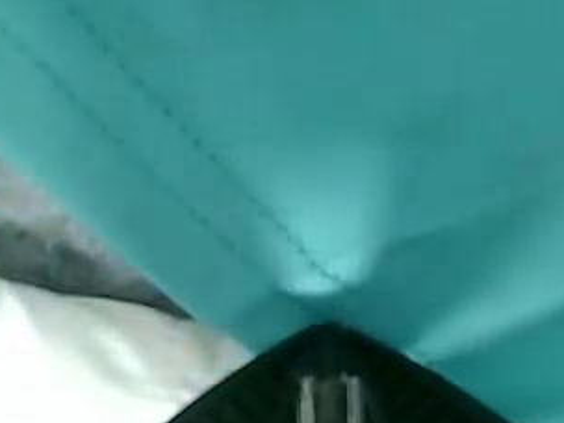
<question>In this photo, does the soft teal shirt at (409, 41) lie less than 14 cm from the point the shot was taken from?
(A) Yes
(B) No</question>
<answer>A</answer>
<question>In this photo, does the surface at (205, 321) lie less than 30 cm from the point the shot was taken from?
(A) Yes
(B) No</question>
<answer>A</answer>
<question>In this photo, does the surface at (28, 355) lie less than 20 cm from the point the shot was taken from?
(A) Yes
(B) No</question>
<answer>A</answer>
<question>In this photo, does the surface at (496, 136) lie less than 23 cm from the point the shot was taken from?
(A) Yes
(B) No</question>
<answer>A</answer>
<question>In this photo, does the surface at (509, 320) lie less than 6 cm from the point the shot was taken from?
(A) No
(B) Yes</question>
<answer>A</answer>
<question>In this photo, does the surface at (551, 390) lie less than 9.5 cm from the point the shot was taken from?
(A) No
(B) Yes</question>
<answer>A</answer>
